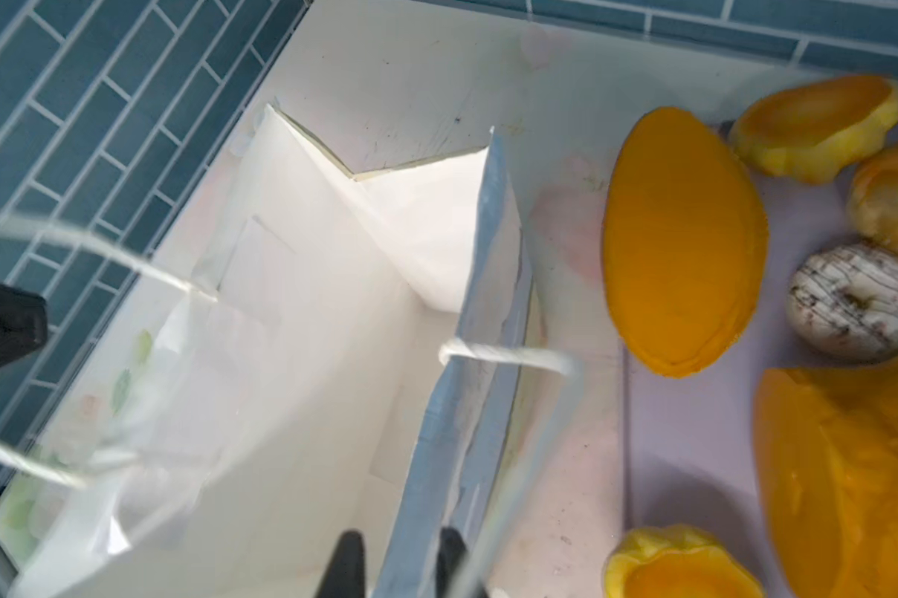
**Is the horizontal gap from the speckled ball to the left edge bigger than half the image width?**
Yes.

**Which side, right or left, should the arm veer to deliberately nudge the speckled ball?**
Right.

